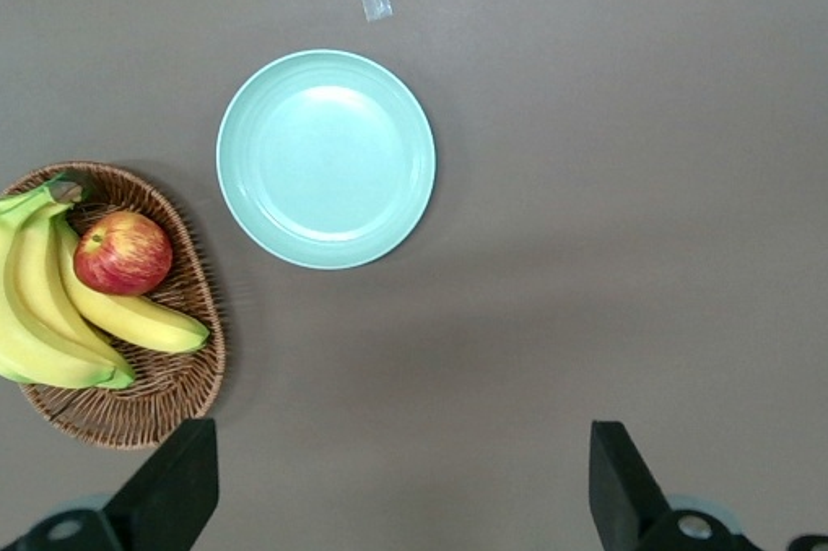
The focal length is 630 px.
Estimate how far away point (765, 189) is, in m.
0.583
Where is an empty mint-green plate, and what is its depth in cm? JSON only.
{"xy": [327, 158], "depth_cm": 58.3}
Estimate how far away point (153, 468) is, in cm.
12.4
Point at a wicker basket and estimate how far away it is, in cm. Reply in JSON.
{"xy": [132, 399], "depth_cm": 61.5}
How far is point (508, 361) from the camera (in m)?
0.610
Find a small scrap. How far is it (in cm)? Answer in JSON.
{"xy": [376, 0], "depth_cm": 56.9}
